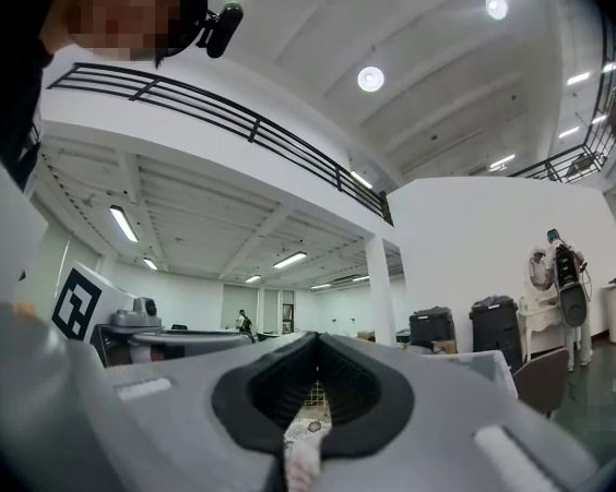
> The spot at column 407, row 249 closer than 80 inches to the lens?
no
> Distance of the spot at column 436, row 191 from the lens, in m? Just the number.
2.599
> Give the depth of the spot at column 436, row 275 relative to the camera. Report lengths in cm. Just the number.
231.1
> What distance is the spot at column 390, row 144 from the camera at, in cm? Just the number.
481.3
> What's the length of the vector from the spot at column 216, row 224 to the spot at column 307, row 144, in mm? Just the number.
1974
